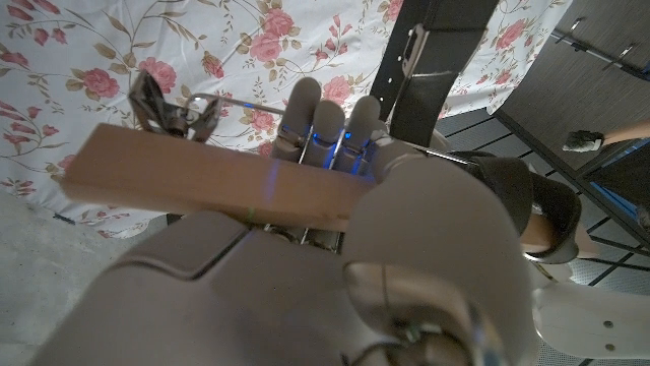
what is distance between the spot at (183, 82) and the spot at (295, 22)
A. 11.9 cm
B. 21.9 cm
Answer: B. 21.9 cm
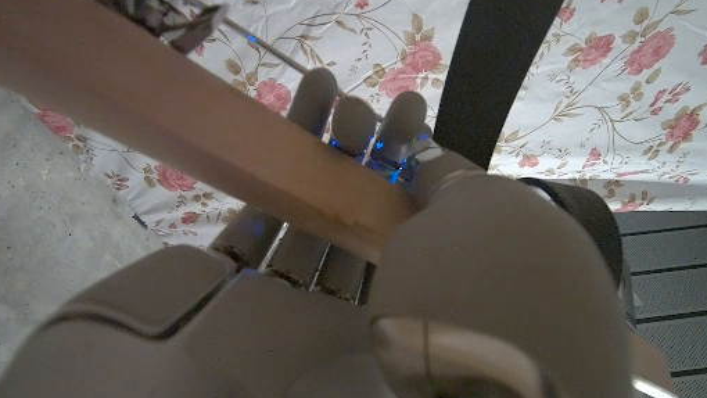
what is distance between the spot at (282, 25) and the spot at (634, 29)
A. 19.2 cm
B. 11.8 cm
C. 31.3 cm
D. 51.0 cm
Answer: D. 51.0 cm
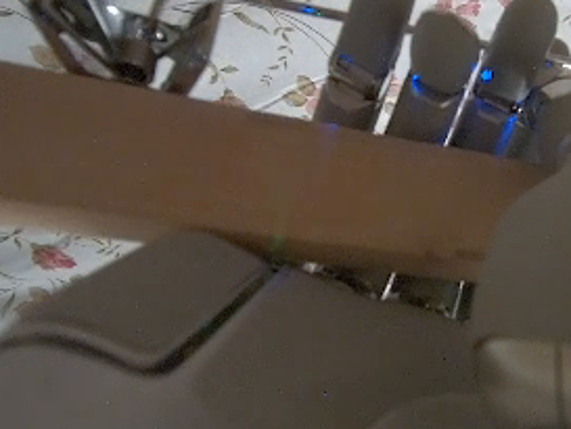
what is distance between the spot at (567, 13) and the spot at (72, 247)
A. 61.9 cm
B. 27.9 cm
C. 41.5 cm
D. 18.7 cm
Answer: A. 61.9 cm
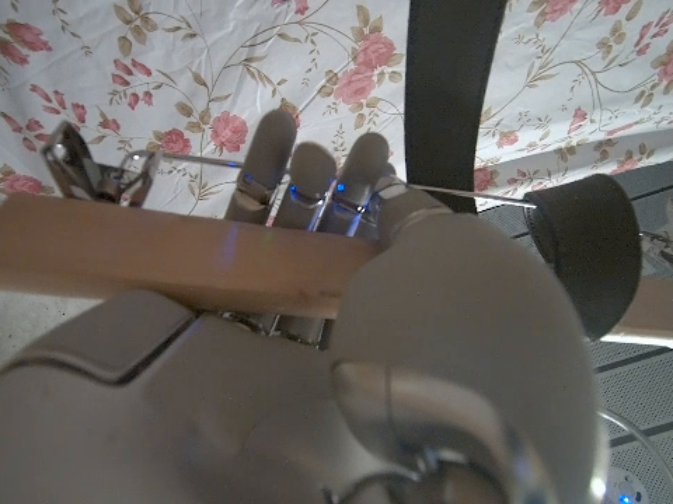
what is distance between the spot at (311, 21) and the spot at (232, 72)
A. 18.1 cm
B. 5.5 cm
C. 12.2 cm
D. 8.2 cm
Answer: C. 12.2 cm
